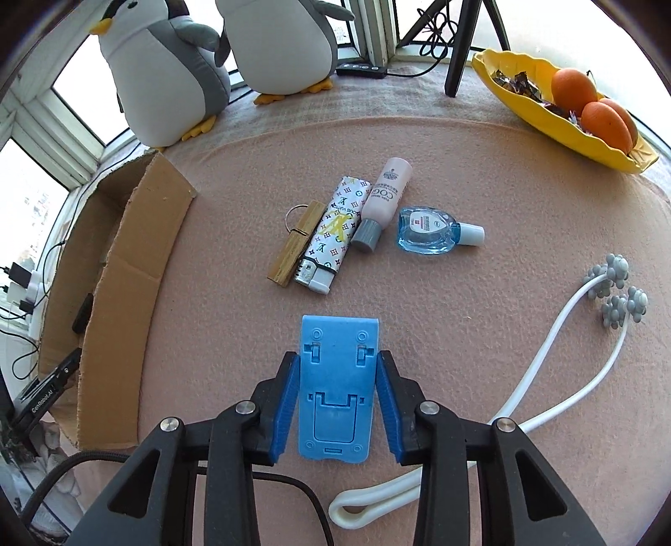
Work out how far the box at (x=117, y=249) is from the camera's viewpoint. Roughly is fine.
13 cm
how wide the patterned lighter at (x=322, y=258) is? Roughly is fine.
2 cm
Find the distance between the pink bottle at (x=378, y=211) and the camera. Roughly is fine.
15 cm
How far off is the patterned lighter at (x=322, y=258) from whoever took this picture? Roughly is fine.
15 cm
